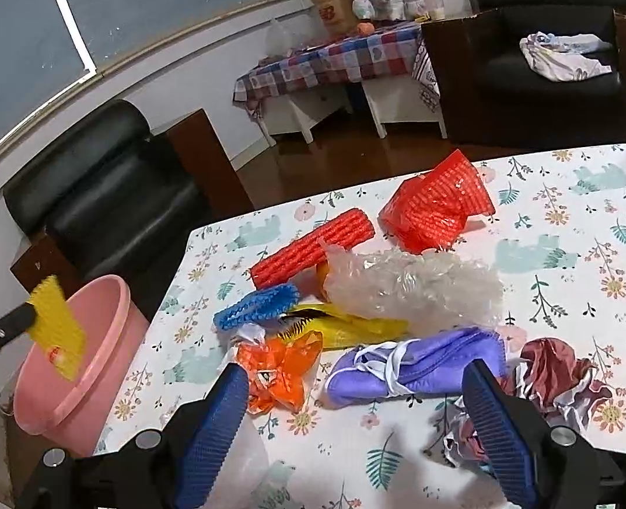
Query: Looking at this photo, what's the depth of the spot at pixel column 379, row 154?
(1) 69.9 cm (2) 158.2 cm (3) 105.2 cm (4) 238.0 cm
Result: (2) 158.2 cm
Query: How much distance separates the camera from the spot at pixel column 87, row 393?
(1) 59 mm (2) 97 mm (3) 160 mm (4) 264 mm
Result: (4) 264 mm
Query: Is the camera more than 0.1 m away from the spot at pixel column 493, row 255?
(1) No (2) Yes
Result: (2) Yes
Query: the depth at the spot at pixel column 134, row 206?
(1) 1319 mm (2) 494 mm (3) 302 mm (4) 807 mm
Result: (1) 1319 mm
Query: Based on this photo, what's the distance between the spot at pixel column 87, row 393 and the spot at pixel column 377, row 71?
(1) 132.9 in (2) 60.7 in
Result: (2) 60.7 in
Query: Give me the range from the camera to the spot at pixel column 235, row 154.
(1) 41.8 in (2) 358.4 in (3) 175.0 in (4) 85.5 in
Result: (4) 85.5 in
